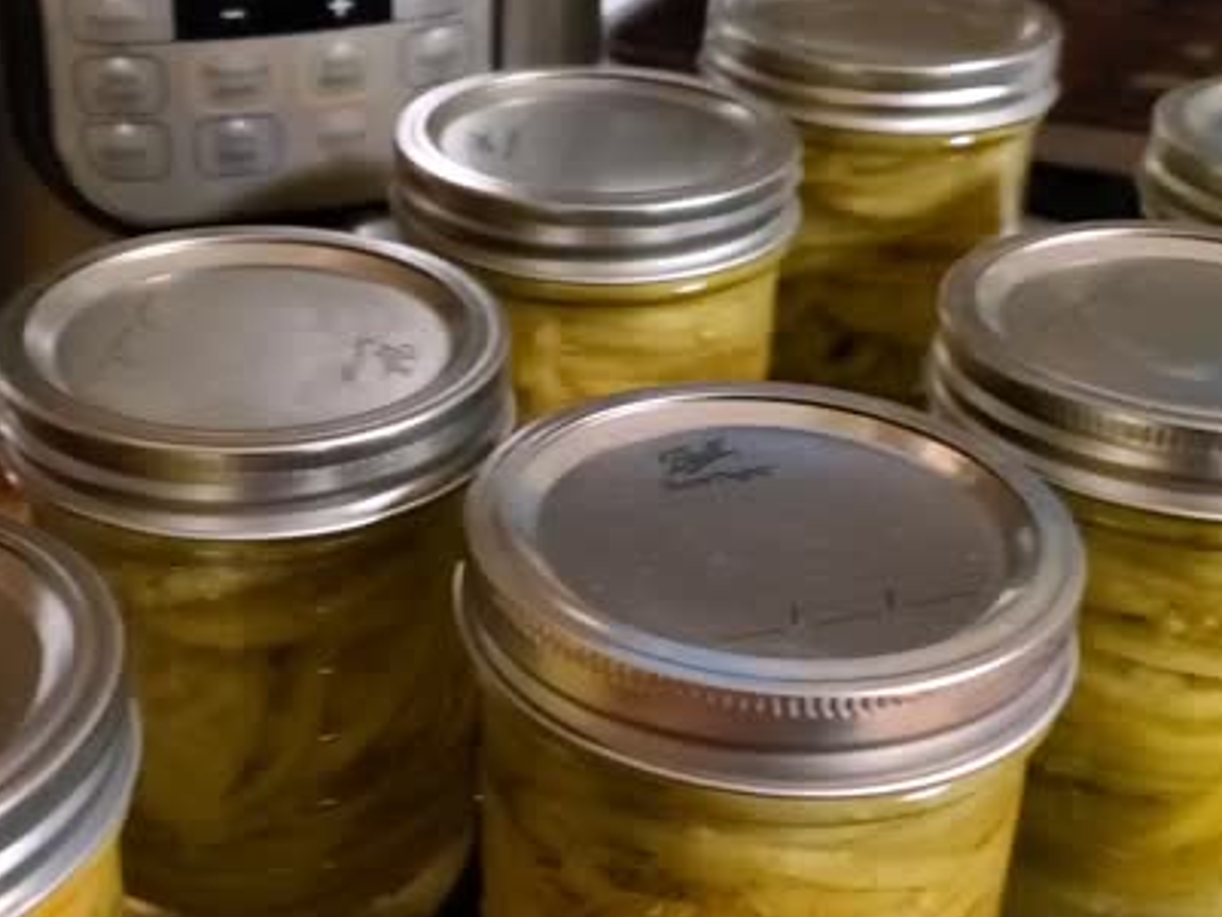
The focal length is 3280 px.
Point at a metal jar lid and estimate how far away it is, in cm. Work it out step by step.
Location: (772, 592)
Opposite edges: (473, 555), (1071, 629)
Size in pixels = sqrt((1071 - 473)**2 + (629 - 555)**2) = 603 px
Real size ~ 8.9 cm
Distance = focal length * real size / size in pixels = 3280 * 8.9 / 603 = 48.4 cm
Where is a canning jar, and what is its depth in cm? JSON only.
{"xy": [272, 571], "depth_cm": 52.1}
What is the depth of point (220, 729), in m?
0.53
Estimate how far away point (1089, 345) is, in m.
0.56
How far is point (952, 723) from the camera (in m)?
0.47
